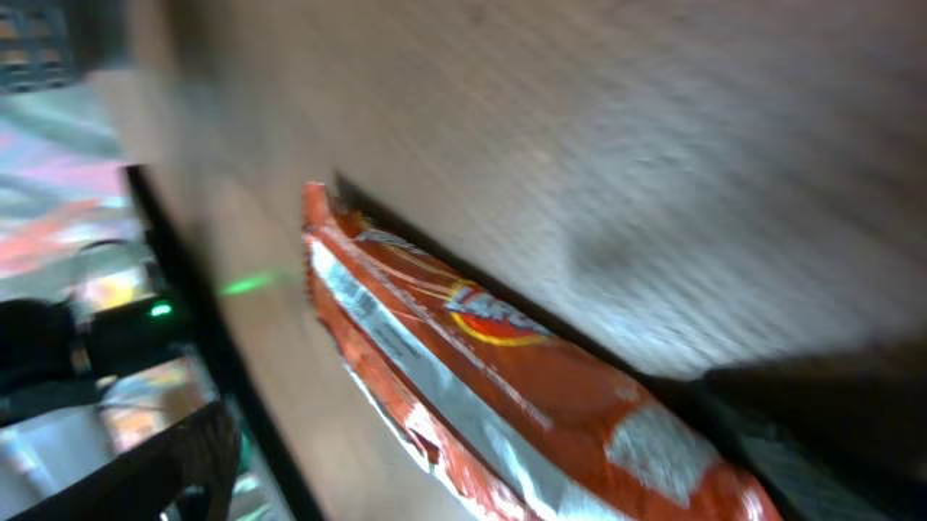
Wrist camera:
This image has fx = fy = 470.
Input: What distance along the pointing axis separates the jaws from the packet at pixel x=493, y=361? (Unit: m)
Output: roughly 0.020 m
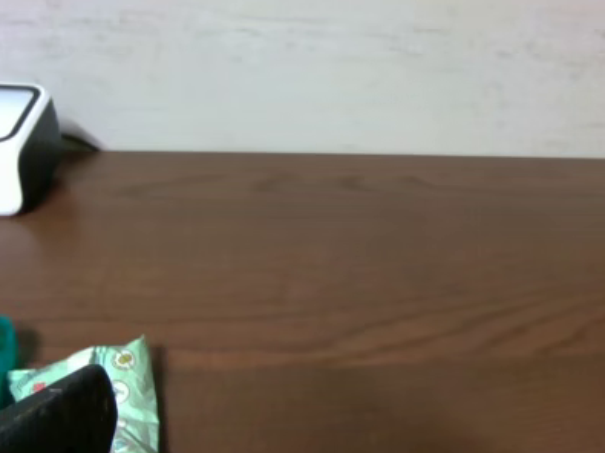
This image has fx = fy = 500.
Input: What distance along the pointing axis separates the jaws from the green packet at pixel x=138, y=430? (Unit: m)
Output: roughly 0.110 m
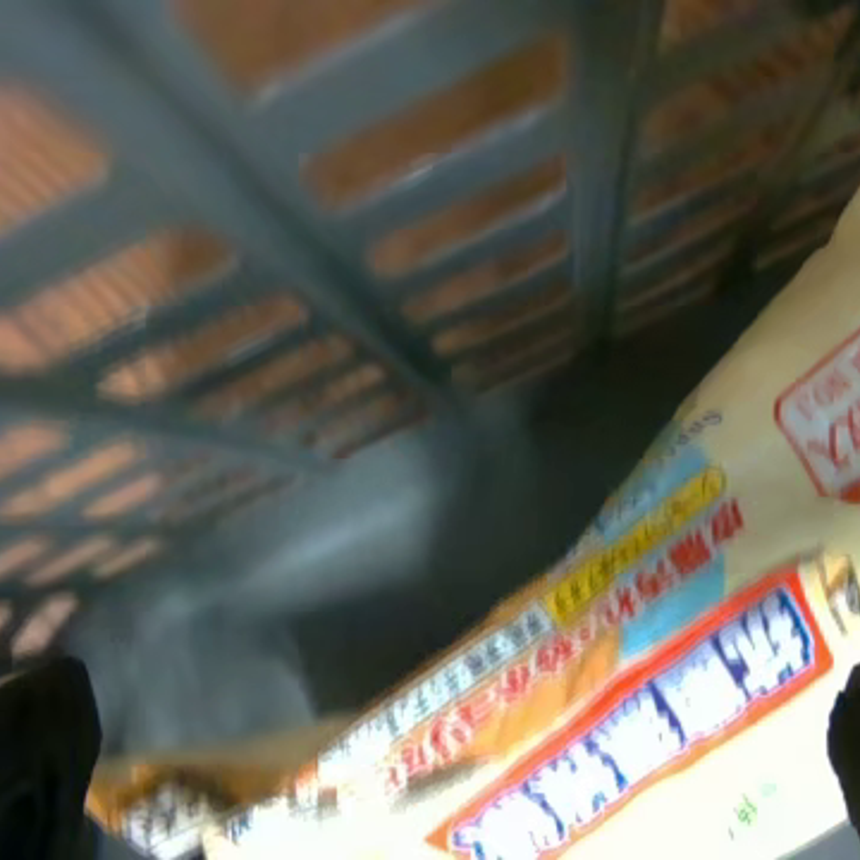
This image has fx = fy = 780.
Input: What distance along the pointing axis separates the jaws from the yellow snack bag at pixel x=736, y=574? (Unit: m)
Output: roughly 0.042 m
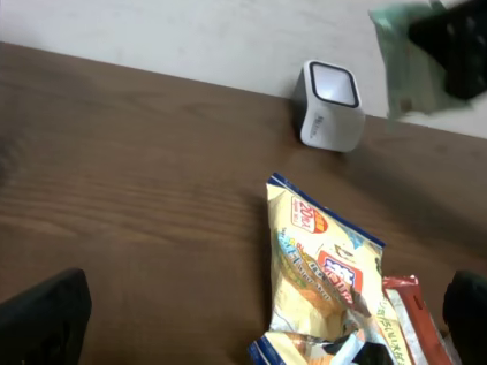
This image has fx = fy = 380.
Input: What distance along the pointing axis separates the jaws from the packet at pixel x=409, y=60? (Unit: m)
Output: roughly 0.283 m
